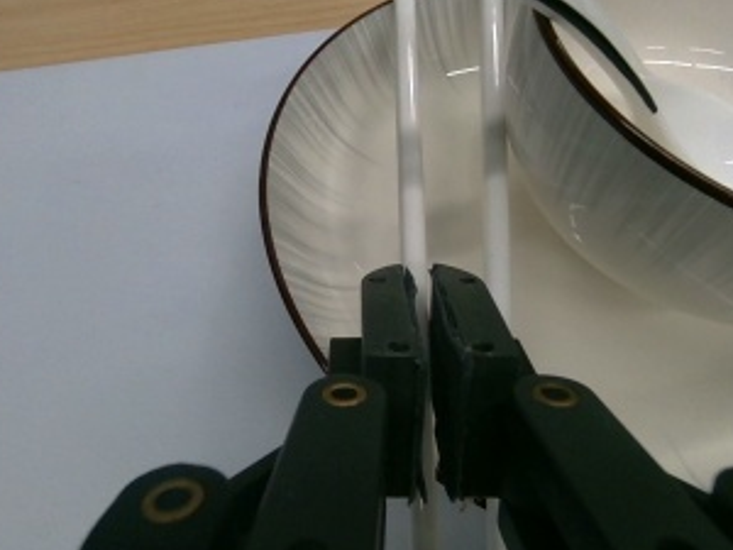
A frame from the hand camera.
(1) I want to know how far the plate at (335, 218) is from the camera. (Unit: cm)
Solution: 14.7 cm
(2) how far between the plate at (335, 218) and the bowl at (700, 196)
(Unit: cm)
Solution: 8.9 cm
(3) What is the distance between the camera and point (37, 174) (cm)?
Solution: 16.7 cm
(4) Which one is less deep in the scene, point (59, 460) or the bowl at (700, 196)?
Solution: The bowl at (700, 196)
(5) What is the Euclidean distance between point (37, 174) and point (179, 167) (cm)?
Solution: 4.4 cm
